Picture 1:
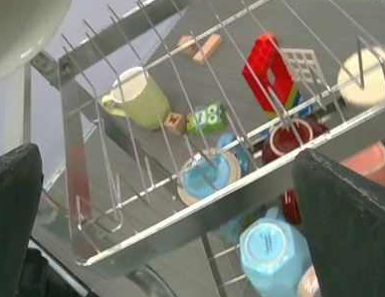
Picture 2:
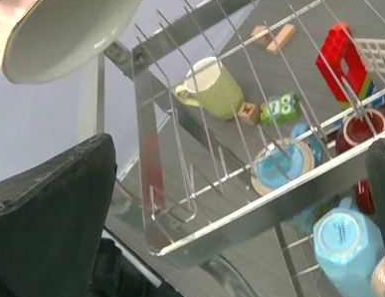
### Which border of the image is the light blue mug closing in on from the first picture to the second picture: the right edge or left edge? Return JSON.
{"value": "right edge"}

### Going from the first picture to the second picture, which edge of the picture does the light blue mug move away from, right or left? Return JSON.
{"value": "left"}

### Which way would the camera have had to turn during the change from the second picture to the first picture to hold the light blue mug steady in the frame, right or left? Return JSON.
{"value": "left"}

